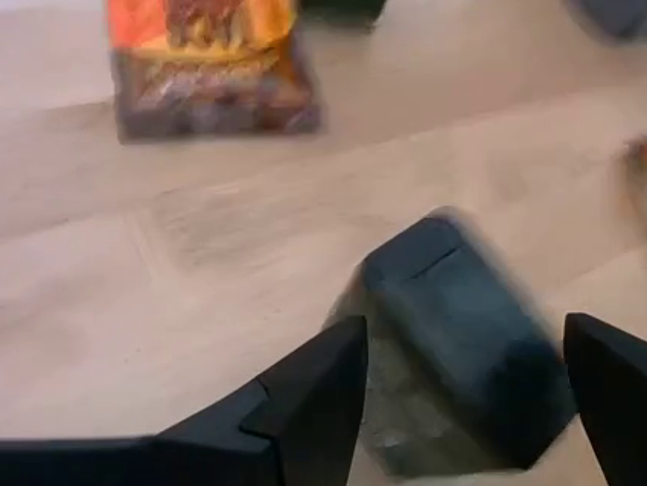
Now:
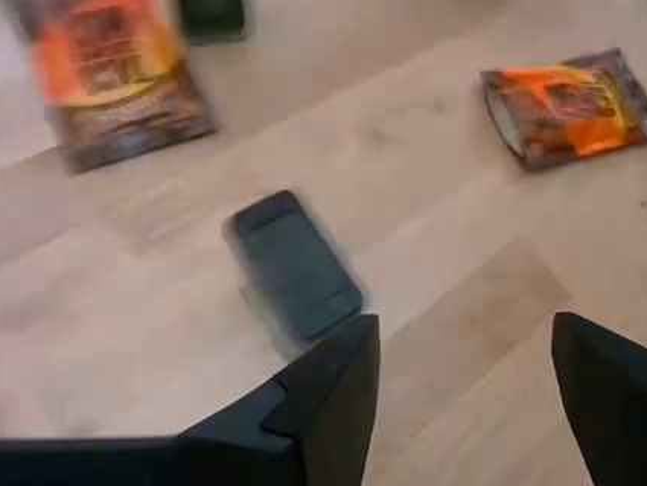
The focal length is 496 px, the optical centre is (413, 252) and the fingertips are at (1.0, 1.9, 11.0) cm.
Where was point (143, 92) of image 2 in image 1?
[240, 60]
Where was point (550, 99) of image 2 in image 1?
out of view
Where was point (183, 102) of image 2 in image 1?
[283, 86]
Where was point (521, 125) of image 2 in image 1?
out of view
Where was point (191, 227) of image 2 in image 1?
[264, 248]
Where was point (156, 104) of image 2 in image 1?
[249, 80]
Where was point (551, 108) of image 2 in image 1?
out of view
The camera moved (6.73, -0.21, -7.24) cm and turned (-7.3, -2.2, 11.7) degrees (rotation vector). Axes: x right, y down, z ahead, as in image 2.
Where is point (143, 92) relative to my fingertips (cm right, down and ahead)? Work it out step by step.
Same point in image 1: (240, 60)
Lens distortion: small
Corrected for the turn = (240, 60) rotated by (7.3, 2.2, -11.7) degrees = (209, 27)
Parallax in x = 209 - 143 = 66 px
Pixels from centre = 209 - 413 = -204 px
Depth = (focal length * move right - pixels from centre * move ahead) / parallax = (496 * 6.73 - (-204) * (-7.24)) / 66 = (3338.08 - 1476.96) / 66 = 1861.12 / 66 = 28.2 cm
Right of the camera ~ -15.5 cm
Down from the camera ~ -9.2 cm
Offset = (right, down, depth) - fingertips = (-15.5, -9.2, 28.2) - (1.0, 1.9, 11.0) = (-16.5, -11.1, 17.2) cm
Would closing now pinch that exact spot? no
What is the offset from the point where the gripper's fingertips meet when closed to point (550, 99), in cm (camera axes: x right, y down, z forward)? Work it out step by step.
Same point in image 1: out of view, so can't triangulate
Estimated depth ~ 33.0 cm
Right of the camera = (x - centre x) * depth / focal length = (550 - 413) * 33.0 / 496 = 9.1 cm
Down from the camera = (y - centre y) * depth / focal length = (99 - 252) * 33.0 / 496 = -10.2 cm
Offset = (right, down, depth) - fingertips = (9.1, -10.2, 33.0) - (1.0, 1.9, 11.0) = (8.1, -12.1, 22.0) cm
Would closing now pinch that exact spot? no
